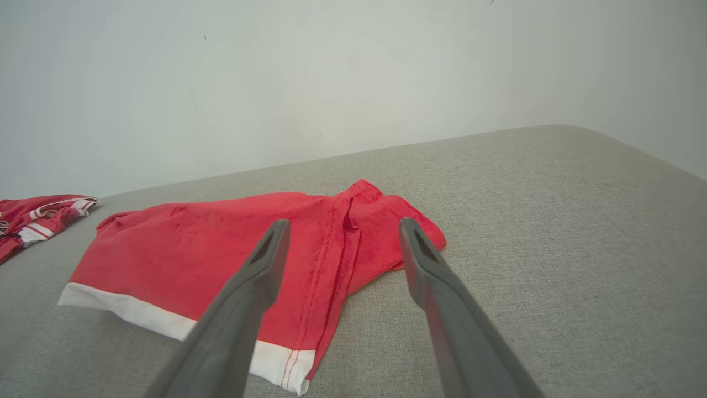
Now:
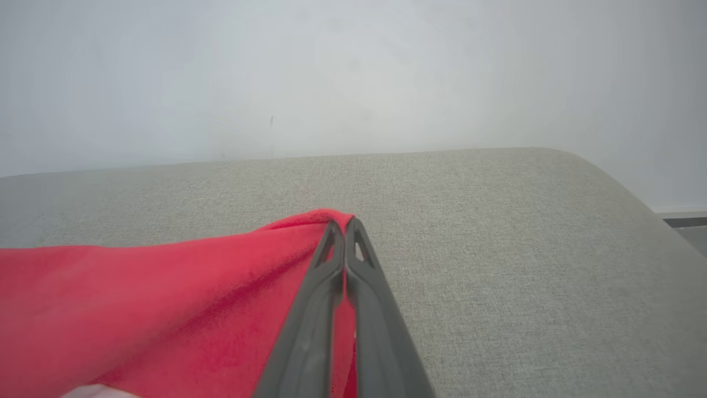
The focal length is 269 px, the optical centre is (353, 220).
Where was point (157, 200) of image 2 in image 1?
[252, 181]
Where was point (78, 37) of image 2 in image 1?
[181, 86]
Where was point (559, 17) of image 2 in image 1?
[540, 27]
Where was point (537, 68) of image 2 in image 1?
[530, 68]
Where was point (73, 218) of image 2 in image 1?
[194, 196]
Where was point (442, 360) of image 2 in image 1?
[472, 224]
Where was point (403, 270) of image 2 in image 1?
[438, 189]
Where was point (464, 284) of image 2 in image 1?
[483, 190]
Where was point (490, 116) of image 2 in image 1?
[498, 112]
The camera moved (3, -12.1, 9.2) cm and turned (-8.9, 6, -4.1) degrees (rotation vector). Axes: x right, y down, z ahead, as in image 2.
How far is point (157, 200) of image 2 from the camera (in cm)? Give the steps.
Match in image 1: (252, 181)
Lens distortion: small
Corrected for the turn = (252, 181) rotated by (8.9, -6, 4.1) degrees = (219, 125)
Disparity in y = 125 - 200 = -75 px
Pixels from centre = 125 - 220 = -95 px
Depth = (focal length × move down - pixels from centre × move ahead) / disparity = (269 × (-12.1) - (-95) × 9.2) / (-75) = (-3254.9 - (-874)) / (-75) = -2380.9 / (-75) = 31.7 cm
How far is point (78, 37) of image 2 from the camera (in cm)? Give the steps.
Match in image 1: (181, 86)
Lens distortion: too large to triangulate
Depth by eye ≈ 41.5 cm
